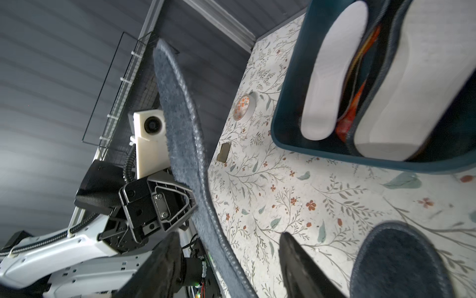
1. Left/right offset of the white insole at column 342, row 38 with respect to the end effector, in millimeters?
179 to the right
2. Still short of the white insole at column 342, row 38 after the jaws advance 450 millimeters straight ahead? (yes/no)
no
